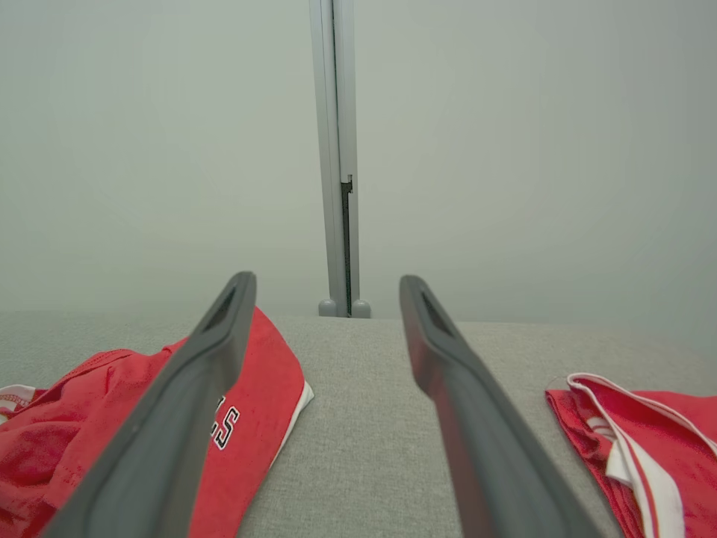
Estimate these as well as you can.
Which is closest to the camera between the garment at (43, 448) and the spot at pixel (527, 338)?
The garment at (43, 448).
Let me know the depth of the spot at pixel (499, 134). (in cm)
60.9 centimeters.
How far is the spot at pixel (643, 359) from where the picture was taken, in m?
0.385 meters.
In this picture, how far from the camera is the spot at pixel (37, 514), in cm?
18.3 centimeters.
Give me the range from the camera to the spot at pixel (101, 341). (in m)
0.422 meters.
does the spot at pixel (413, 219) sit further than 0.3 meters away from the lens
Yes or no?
Yes.
